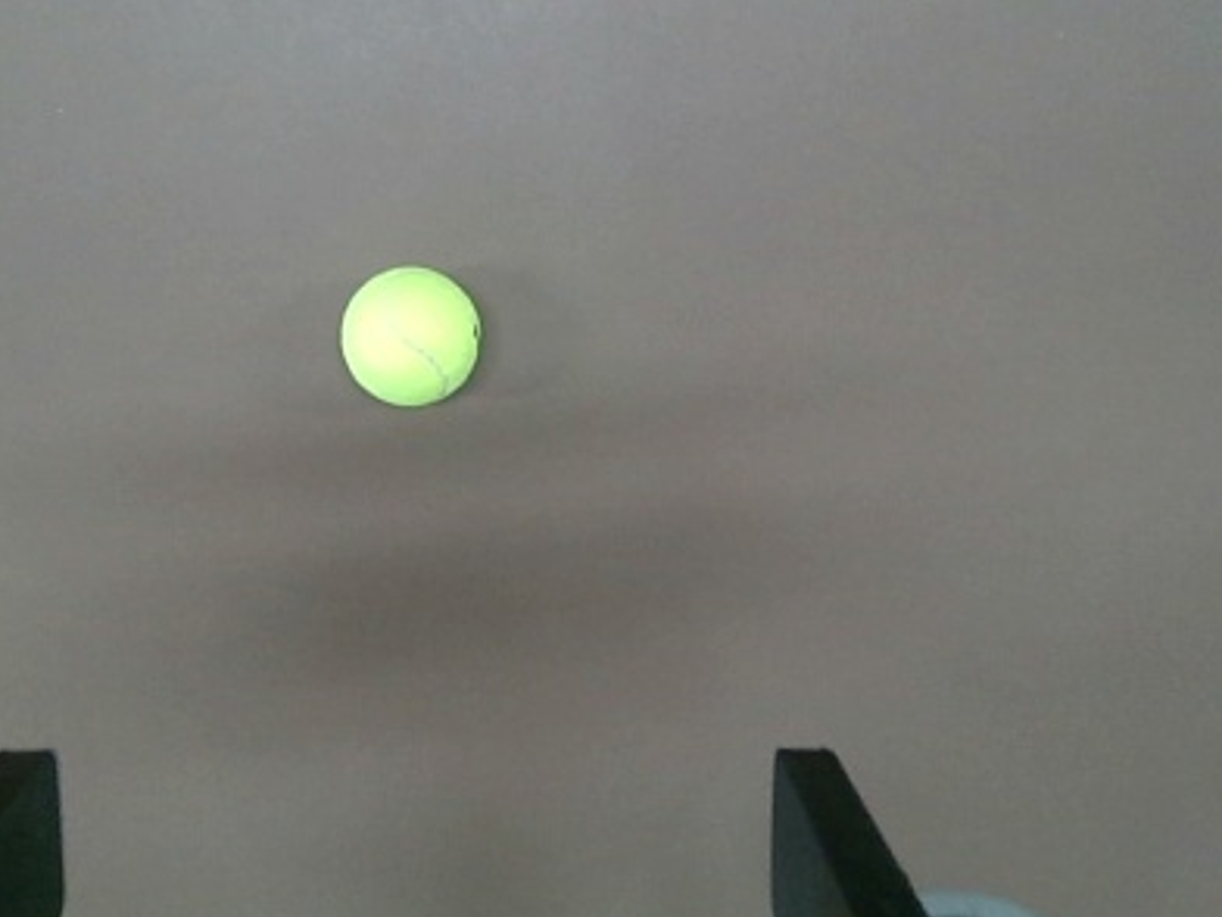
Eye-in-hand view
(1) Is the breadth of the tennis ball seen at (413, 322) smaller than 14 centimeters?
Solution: Yes
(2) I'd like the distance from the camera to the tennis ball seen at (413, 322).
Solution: 21.6 inches
